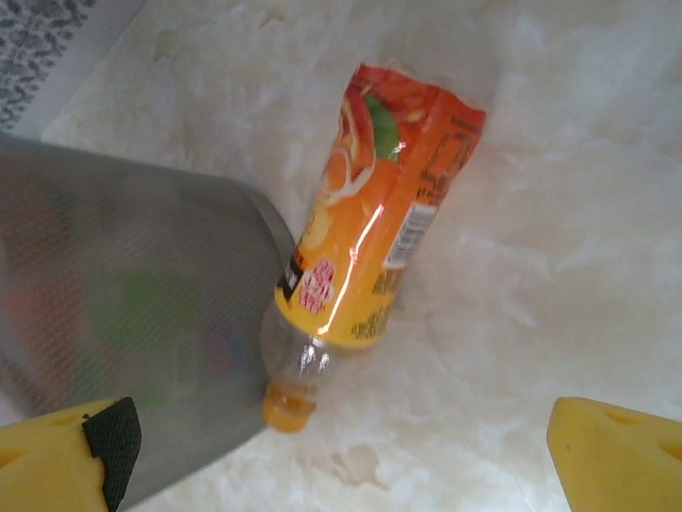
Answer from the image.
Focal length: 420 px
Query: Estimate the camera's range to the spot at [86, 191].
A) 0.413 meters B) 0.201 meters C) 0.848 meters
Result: B
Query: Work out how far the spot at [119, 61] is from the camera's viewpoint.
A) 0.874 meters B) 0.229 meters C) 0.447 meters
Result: C
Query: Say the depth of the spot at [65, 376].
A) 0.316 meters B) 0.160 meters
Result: B
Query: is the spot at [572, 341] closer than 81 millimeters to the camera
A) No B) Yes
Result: A
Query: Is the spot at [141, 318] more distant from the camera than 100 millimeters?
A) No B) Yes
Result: B
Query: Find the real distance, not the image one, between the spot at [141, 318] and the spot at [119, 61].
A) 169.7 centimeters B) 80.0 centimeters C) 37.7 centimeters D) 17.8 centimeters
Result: C
